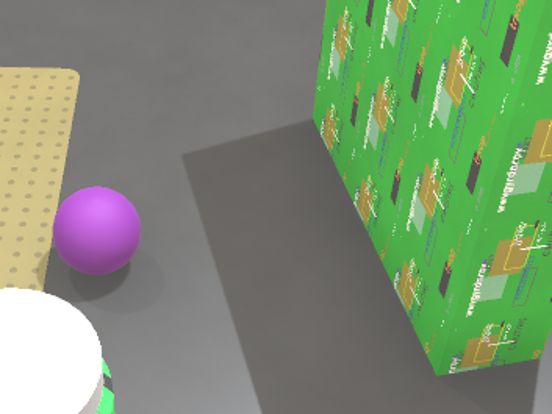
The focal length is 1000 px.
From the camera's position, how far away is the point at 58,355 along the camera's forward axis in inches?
11.86

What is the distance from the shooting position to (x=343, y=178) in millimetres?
554

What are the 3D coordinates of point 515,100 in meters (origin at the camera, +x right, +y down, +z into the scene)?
(0.084, -0.037, 0.355)

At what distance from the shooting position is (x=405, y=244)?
18.72 inches

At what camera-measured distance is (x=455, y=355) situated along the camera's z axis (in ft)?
1.484

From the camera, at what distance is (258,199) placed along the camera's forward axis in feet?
1.773

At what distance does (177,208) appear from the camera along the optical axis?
53.0 centimetres

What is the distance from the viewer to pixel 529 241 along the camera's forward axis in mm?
410

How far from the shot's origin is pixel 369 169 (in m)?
0.510

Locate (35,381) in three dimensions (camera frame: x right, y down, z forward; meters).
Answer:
(-0.071, 0.052, 0.293)

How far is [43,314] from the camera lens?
0.313 meters

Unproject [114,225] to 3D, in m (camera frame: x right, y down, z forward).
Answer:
(-0.076, 0.009, 0.466)
